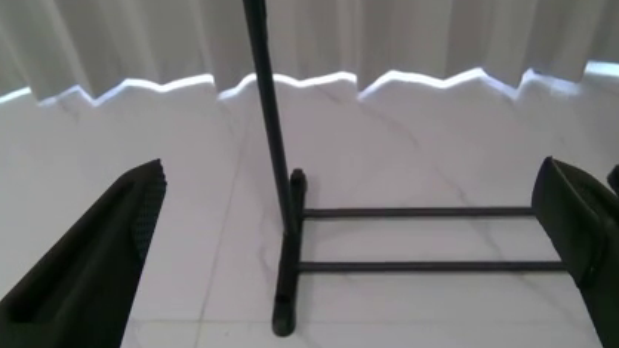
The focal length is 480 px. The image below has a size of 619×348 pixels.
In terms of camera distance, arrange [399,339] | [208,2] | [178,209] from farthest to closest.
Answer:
[208,2] → [178,209] → [399,339]

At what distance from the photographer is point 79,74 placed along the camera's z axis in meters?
1.435

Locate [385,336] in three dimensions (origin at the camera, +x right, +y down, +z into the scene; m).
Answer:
(0.134, 0.286, 0.833)

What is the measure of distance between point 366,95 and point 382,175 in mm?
339

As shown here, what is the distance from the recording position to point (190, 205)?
1.115 m

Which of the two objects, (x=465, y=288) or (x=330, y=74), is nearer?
(x=465, y=288)

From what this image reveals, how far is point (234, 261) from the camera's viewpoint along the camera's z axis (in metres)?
0.985

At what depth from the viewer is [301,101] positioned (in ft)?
4.577

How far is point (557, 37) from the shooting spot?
1.302 m

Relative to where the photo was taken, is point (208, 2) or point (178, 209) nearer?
point (178, 209)

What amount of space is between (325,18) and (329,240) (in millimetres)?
650

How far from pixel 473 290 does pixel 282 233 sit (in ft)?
1.314

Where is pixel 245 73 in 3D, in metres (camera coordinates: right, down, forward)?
(-0.189, -0.297, 1.431)

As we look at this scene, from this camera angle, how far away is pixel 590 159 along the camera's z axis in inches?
44.61

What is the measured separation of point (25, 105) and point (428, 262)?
1.274 m

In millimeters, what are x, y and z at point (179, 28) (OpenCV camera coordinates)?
(-367, -412, 1374)

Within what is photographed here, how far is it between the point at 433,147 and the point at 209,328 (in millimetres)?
690

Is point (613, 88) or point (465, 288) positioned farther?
point (613, 88)

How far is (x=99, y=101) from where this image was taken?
1.455 m

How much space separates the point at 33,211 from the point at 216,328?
1.923 ft

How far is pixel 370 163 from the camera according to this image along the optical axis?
117.9 centimetres

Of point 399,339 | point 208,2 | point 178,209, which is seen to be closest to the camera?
point 399,339

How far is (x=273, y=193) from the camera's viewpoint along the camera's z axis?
3.699 ft
